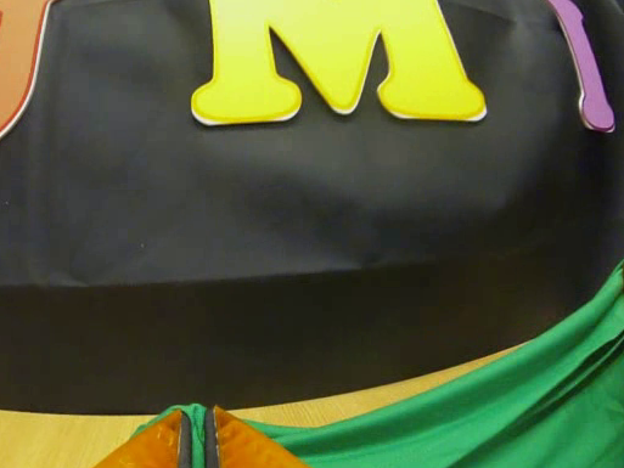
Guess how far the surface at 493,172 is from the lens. 42.3 centimetres
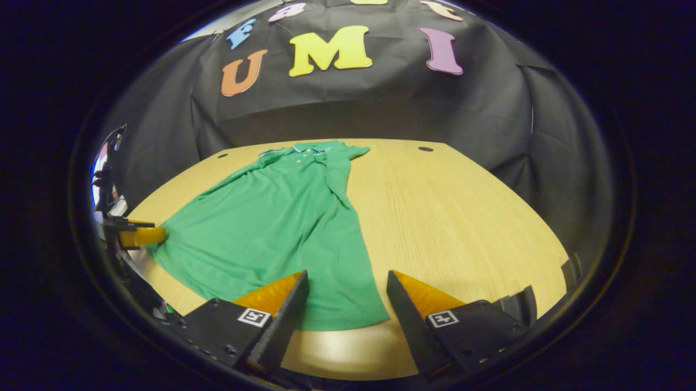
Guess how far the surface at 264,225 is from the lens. 24.1 centimetres
